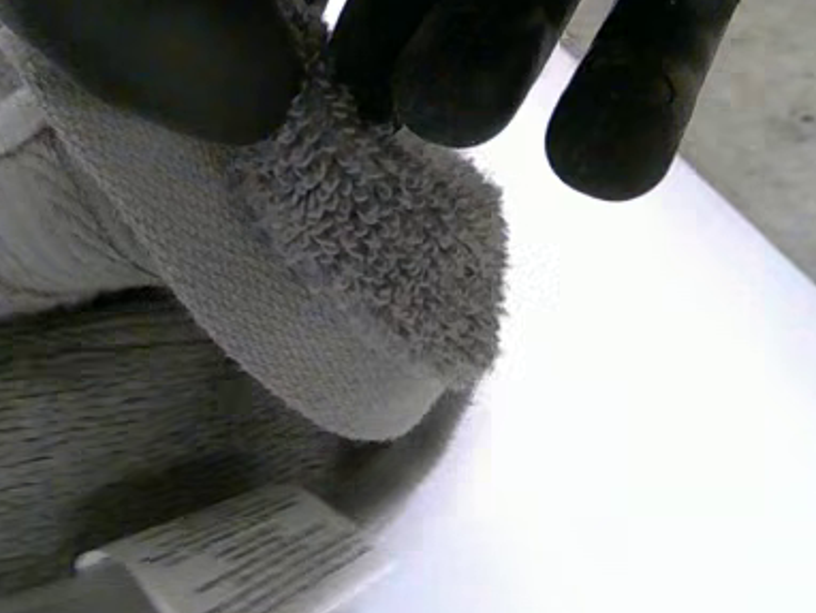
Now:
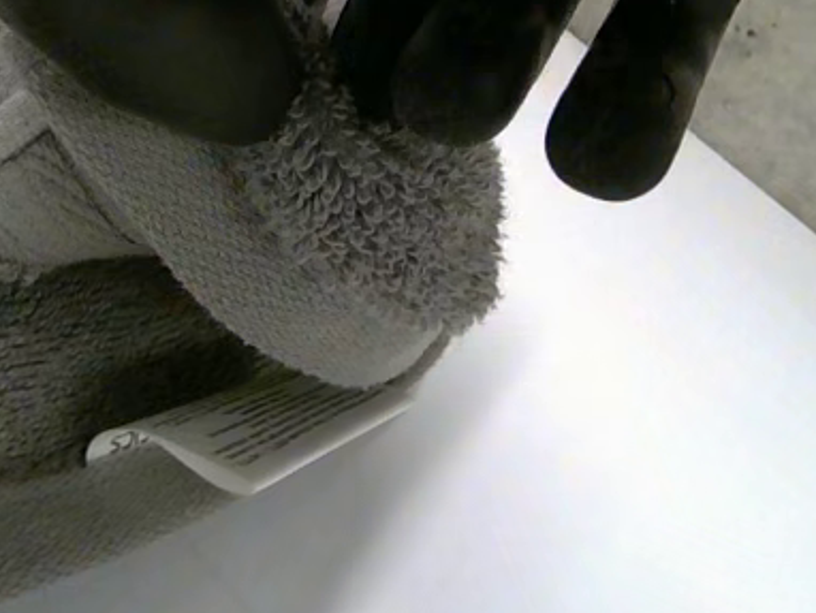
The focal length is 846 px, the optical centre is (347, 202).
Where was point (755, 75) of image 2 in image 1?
[809, 161]
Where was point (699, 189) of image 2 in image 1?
[741, 275]
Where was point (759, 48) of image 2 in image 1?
[815, 134]
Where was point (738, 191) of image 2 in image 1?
[782, 279]
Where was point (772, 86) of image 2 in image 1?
out of view
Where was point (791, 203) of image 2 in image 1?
out of view
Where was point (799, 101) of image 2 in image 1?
out of view
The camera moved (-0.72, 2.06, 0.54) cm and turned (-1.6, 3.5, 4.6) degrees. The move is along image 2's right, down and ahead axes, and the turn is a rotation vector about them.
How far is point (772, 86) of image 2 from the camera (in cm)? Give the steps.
In image 1: out of view, so can't triangulate
Depth by eye ~ 58.1 cm
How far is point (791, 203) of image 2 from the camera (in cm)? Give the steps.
In image 1: out of view, so can't triangulate
Depth by eye ~ 59.0 cm
